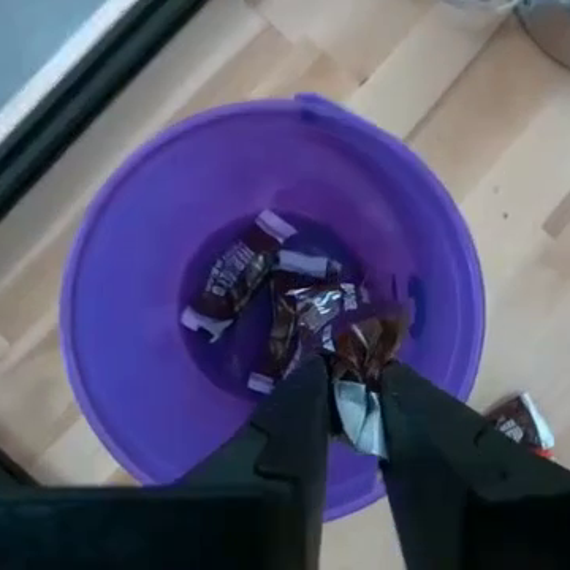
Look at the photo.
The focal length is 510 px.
Should the hand be moved left or right to match up with the purple basket at 111,238?
That's left.
Gripper-frame vertical error to the purple basket at 111,238? (in m) No need to be exact.
Just 0.01 metres up.
how far ahead along the gripper direction is the purple basket at 111,238
(in m) No need to be exact.
About 0.08 metres along the axis.
